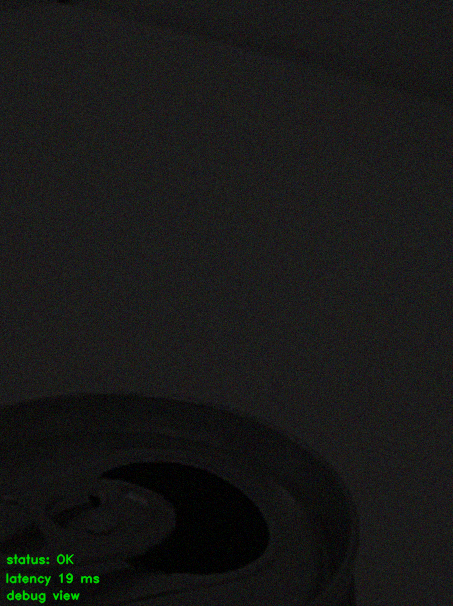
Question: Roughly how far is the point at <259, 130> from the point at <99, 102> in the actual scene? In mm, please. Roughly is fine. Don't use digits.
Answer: one hundred fourteen millimetres

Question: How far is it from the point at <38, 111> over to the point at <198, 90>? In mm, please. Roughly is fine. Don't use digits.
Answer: one hundred two millimetres

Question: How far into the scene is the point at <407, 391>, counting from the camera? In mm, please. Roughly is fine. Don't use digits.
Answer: three hundred nine millimetres

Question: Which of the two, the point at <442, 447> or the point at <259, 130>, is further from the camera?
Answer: the point at <259, 130>

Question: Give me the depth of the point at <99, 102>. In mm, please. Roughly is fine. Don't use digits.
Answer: five hundred eighty-three millimetres

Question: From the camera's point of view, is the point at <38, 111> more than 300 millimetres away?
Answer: yep

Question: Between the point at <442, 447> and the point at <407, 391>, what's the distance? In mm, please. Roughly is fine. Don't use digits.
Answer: thirty millimetres

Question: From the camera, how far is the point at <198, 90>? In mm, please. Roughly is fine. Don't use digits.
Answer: six hundred millimetres

